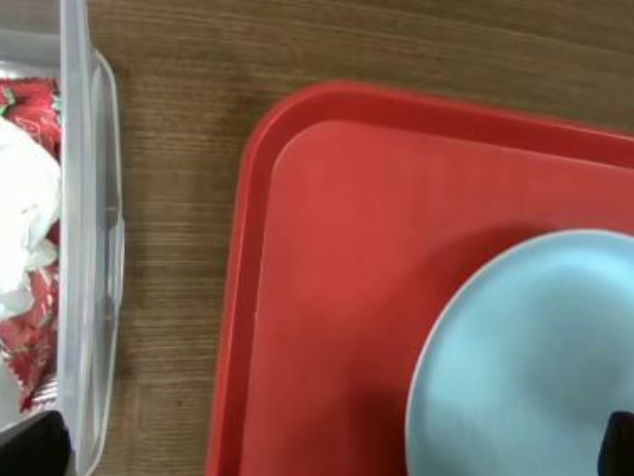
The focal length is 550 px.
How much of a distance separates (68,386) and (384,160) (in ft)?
0.560

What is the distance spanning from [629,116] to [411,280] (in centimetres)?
15.9

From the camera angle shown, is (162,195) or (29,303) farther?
(162,195)

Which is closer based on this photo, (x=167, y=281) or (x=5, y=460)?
(x=5, y=460)

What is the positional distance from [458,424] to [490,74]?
175mm

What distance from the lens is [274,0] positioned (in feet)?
0.861

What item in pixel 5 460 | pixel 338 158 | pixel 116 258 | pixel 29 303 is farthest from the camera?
pixel 338 158

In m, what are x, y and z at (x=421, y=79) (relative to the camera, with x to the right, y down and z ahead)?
(0.053, -0.079, 0.274)

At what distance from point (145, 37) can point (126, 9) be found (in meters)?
0.015

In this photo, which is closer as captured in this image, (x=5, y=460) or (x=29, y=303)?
(x=5, y=460)

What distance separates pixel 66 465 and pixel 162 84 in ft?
0.622

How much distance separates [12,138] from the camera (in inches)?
7.96

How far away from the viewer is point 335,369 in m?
0.252

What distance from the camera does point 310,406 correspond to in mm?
249

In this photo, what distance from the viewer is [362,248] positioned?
0.259 metres

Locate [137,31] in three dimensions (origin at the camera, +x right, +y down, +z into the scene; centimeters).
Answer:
(-8.0, -9.3, 24.9)

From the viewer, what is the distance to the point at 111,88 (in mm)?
242

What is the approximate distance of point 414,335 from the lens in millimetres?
261

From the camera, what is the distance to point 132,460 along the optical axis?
0.236 meters

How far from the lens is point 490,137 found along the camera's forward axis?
0.272 m

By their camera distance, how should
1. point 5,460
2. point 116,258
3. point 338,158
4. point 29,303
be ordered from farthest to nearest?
1. point 338,158
2. point 116,258
3. point 29,303
4. point 5,460

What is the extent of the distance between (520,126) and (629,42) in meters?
0.096

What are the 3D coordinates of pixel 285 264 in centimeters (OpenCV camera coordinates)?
(-1.4, 1.2, 25.1)
